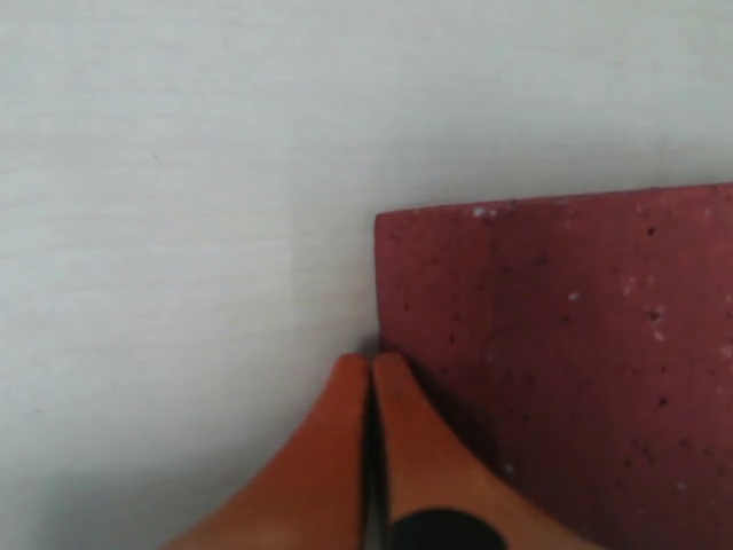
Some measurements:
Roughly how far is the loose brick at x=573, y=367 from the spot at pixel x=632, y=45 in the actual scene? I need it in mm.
109
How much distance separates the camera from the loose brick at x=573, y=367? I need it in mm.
91
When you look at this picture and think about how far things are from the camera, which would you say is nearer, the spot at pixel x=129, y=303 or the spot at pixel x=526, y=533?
spot at pixel x=526, y=533
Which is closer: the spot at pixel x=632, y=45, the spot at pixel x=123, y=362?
spot at pixel x=123, y=362
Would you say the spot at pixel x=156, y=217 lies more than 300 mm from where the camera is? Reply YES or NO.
NO
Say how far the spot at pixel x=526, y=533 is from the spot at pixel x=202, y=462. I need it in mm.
80
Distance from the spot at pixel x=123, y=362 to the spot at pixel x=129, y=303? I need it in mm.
12
